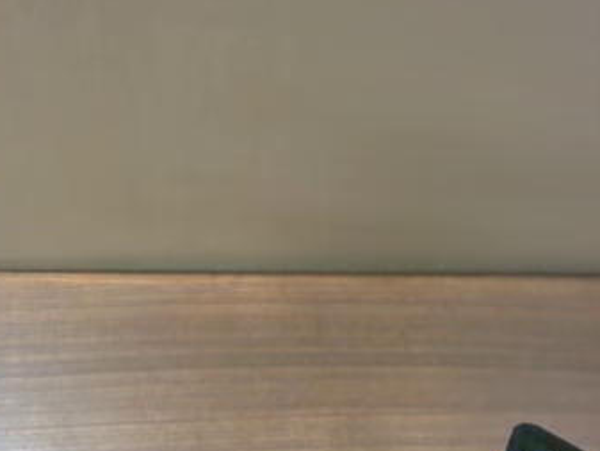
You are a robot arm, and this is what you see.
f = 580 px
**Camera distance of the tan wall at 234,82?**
About 40.3 centimeters.

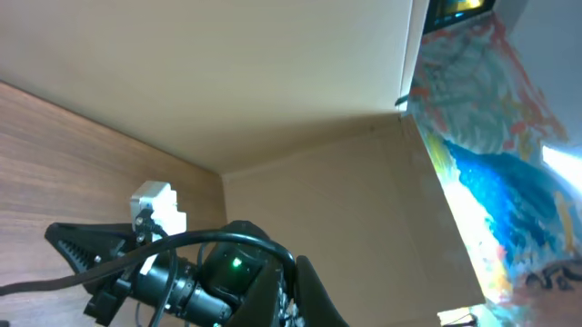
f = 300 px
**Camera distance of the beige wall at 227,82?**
About 67.5 centimeters.

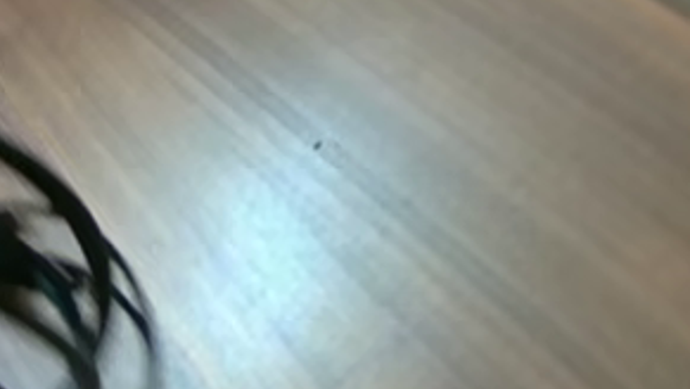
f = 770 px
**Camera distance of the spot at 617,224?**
About 43.1 centimeters.

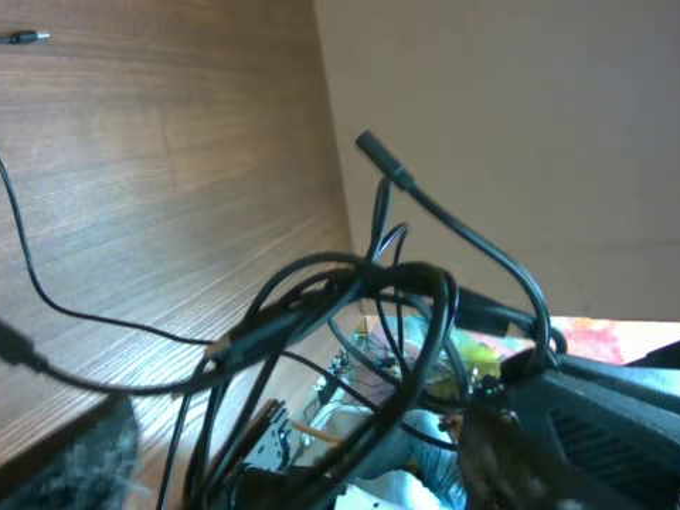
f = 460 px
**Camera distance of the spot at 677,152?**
About 74.0 centimeters.

